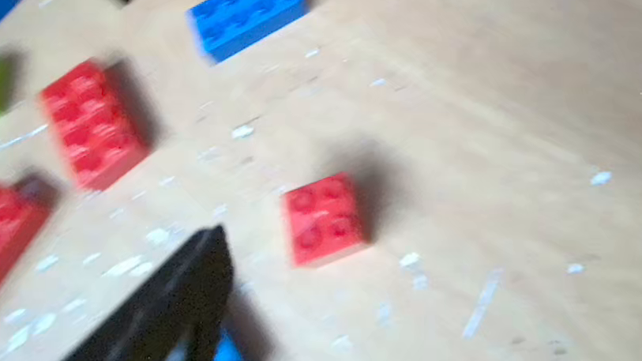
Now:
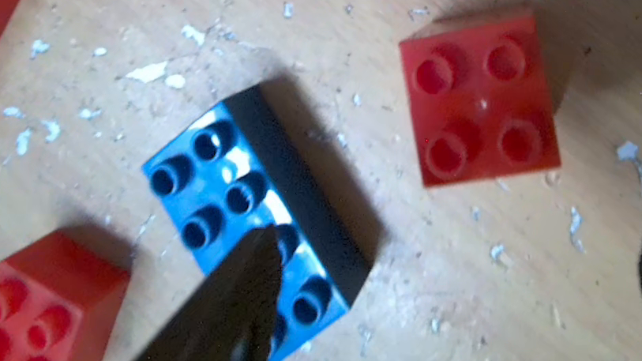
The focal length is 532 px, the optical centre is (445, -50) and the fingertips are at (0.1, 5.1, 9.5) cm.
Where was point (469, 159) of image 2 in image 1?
[316, 255]
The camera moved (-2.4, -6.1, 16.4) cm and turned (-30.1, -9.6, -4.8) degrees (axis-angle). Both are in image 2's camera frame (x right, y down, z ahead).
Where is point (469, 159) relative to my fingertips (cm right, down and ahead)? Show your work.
In image 1: (316, 255)
Lens distortion: small, but non-square pixels can throw off triangulation
Estimated depth ~ 11.4 cm
Right of the camera ~ 0.5 cm
Down from the camera ~ 4.2 cm
Offset = (right, down, depth) - fingertips = (0.5, 4.2, 11.4) - (0.1, 5.1, 9.5) = (0.4, -0.9, 1.9) cm
Between the fingers? no
